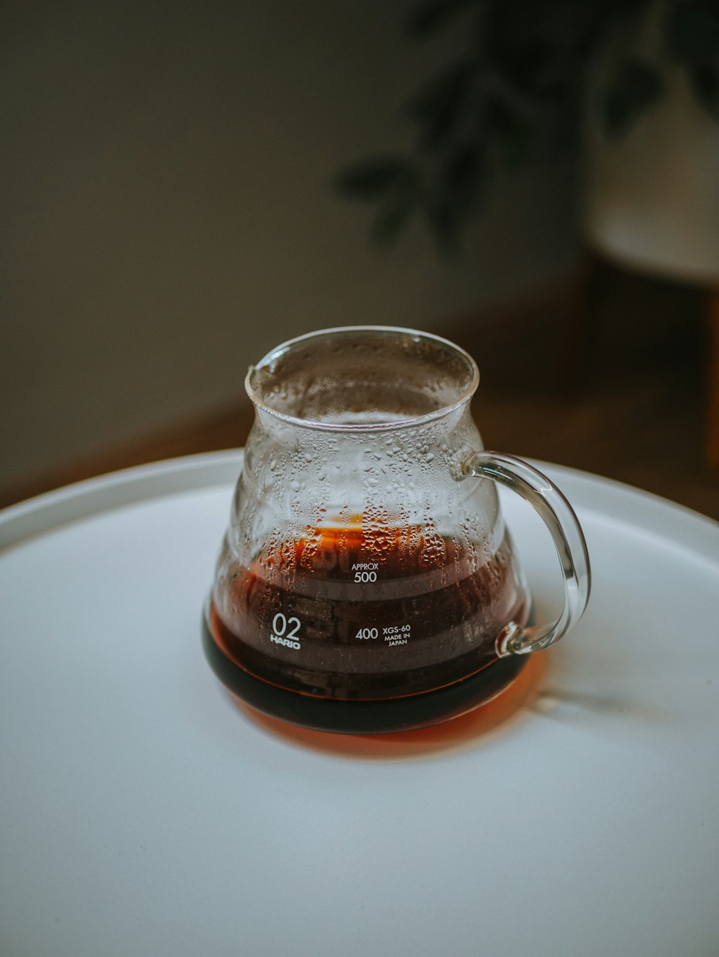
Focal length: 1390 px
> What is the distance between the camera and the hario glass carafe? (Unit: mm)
514
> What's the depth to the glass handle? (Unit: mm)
502
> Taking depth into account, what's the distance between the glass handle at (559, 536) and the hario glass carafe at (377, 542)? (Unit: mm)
67
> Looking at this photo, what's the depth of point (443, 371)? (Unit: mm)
575
